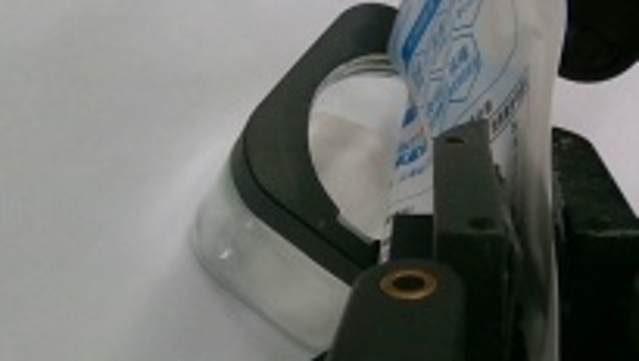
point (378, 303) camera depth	7 cm
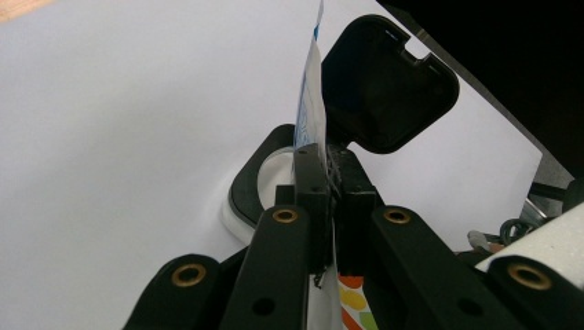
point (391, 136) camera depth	19 cm
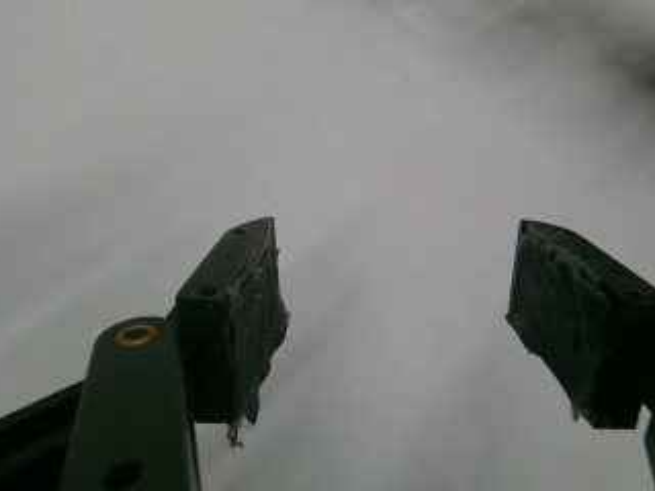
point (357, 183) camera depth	19 cm
